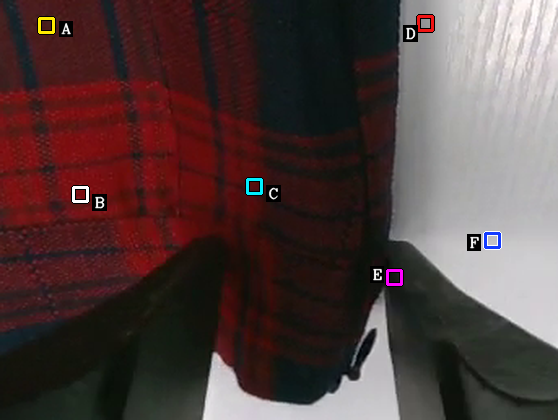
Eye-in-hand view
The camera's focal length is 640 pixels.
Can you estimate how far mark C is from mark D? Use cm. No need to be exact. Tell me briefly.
Close to 5cm.
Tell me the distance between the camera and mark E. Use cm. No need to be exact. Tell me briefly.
About 13cm.
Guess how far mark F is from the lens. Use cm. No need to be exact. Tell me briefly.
About 15cm from the camera.
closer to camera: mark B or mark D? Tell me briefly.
Mark D, by the look of it.
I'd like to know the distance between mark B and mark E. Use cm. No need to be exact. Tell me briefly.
~8cm
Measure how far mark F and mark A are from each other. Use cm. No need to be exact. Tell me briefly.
Around 11cm, point to point.
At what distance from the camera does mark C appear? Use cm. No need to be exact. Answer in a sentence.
It's about 14cm away.
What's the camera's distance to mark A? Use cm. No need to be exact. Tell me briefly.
13cm or so.
